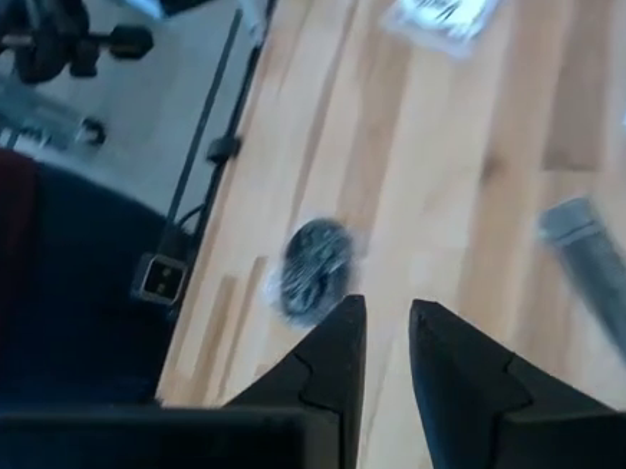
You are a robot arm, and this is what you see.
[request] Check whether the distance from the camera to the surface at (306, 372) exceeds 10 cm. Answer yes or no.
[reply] no
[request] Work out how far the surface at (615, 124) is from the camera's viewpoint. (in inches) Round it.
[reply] roughly 12 in
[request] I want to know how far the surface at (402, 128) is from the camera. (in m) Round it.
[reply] roughly 0.41 m
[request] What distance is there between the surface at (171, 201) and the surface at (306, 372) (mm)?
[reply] roughly 2223 mm
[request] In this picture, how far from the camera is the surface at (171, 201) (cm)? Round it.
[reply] roughly 219 cm
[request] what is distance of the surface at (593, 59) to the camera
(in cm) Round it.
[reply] roughly 32 cm
